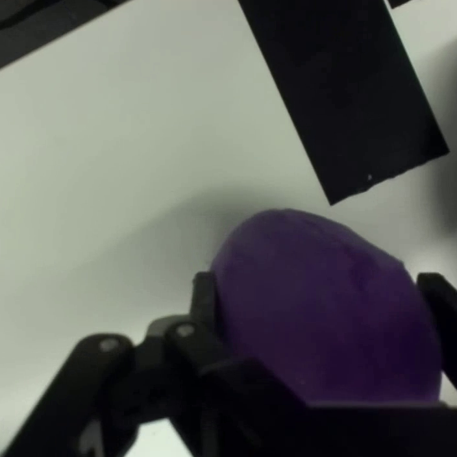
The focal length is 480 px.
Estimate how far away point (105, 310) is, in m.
0.20
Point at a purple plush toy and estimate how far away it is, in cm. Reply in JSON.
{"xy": [328, 313], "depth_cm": 12.9}
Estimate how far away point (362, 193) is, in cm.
18.8
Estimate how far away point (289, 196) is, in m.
0.19
